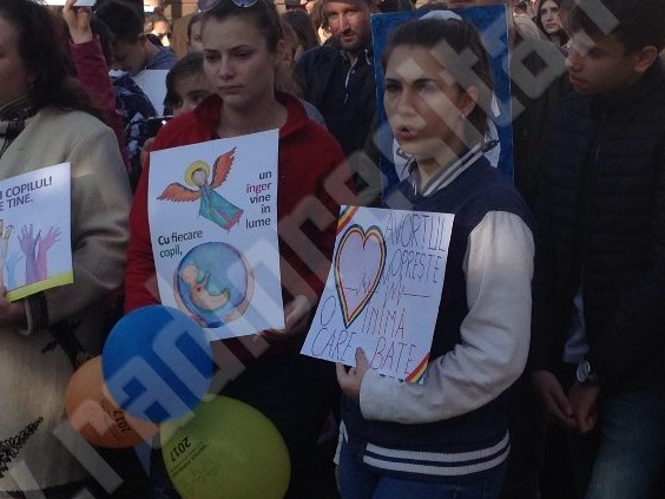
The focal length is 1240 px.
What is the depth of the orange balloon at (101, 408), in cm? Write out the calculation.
Endpoints: (84, 362), (151, 442)
True size ≈ 28.4 cm
Apparent size = sqrt((151 - 84)^2 + (442 - 362)^2) = 104 px
Depth = focal length * true size / apparent size = 1240 * 28.4 / 104 = 338.6 cm
